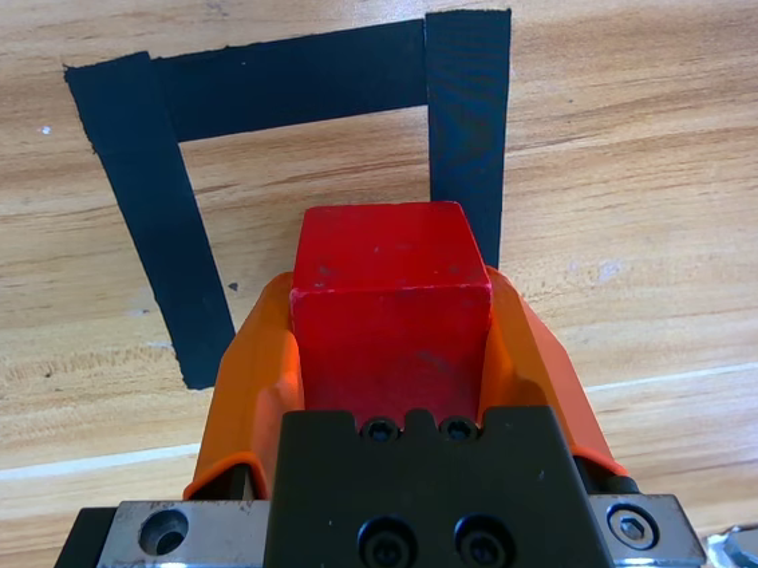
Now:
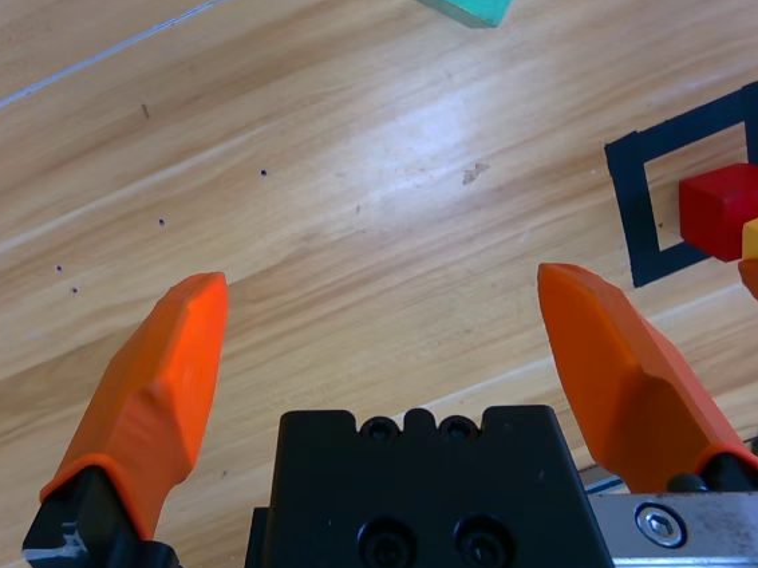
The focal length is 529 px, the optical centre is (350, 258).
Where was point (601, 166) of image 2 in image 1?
[68, 124]
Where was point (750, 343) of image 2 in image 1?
hidden
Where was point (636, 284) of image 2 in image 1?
[190, 384]
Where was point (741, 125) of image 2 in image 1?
[420, 113]
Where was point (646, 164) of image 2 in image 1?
[183, 145]
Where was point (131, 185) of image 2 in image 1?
out of view
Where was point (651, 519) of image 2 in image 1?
on the gripper
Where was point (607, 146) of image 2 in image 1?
[71, 75]
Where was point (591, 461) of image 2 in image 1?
out of view
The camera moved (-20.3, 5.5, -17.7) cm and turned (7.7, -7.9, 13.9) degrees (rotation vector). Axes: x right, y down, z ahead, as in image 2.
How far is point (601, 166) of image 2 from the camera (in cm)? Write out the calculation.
In image 1: (68, 124)
Lens distortion: small
Corrected for the turn = (68, 124) rotated by (-7.7, 7.9, -13.9) degrees = (145, 260)
Parallax in x = 145 − 601 = -456 px
Pixels from centre = 145 − 350 = -205 px
Depth = (focal length × move right − pixels from centre × move ahead) / parallax = (529 × (-20.3) − (-205) × (-17.7)) / (-456) = (-10738.7 − 3628.5) / (-456) = -14367.2 / (-456) = 31.5 cm
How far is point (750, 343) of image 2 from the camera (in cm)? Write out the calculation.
In image 1: hidden, so can't triangulate
Depth ≈ 37.3 cm
